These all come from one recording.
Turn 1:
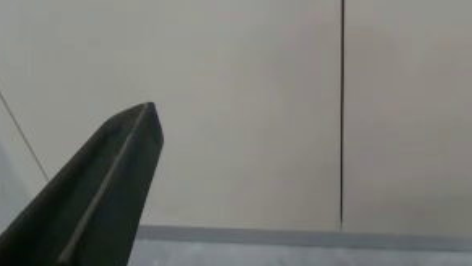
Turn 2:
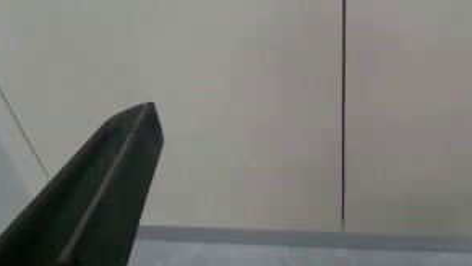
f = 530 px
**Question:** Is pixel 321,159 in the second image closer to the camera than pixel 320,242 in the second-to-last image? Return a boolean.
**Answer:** True

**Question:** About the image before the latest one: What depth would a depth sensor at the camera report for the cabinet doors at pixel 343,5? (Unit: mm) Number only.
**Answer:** 486

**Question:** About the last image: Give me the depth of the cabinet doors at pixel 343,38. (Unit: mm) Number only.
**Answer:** 508

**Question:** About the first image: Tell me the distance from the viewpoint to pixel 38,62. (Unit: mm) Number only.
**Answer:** 599

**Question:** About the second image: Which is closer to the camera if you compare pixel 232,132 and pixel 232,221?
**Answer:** pixel 232,132

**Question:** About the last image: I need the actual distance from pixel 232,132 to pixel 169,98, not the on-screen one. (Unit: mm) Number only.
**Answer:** 80

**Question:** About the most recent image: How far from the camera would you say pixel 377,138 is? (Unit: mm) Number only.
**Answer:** 587

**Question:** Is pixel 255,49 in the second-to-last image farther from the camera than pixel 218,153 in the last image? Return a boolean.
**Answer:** False

